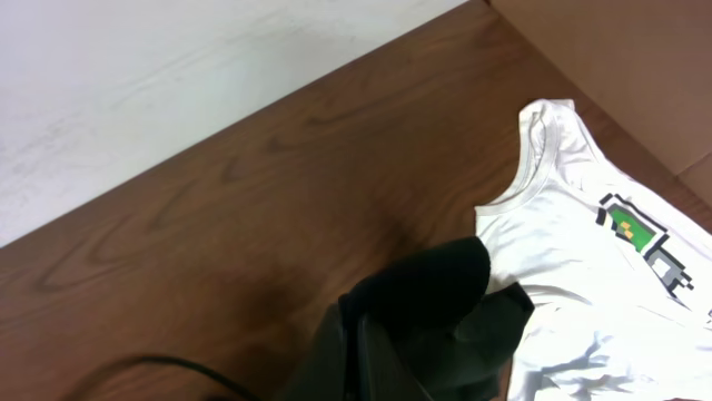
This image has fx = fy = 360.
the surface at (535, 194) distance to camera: 0.49 meters
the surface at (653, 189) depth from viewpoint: 0.48 meters
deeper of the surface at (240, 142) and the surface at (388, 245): the surface at (240, 142)
